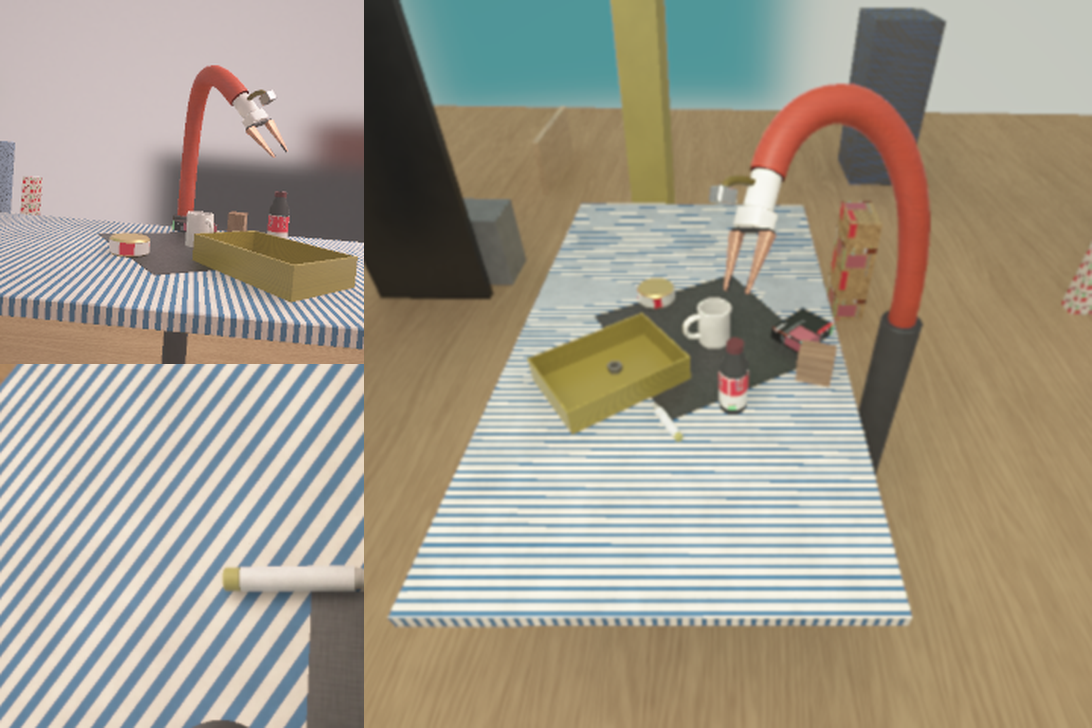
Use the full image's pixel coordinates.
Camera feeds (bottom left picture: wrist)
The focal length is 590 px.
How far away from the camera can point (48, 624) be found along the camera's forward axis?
1.388 ft

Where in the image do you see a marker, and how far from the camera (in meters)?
(306, 578), 0.369 meters

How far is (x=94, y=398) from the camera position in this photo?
499 mm

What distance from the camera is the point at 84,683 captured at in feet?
1.304

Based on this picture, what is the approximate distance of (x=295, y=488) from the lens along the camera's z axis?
0.414 m

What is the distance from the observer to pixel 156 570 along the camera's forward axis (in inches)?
16.43

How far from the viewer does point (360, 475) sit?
1.330 feet

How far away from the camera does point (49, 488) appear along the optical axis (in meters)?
0.473
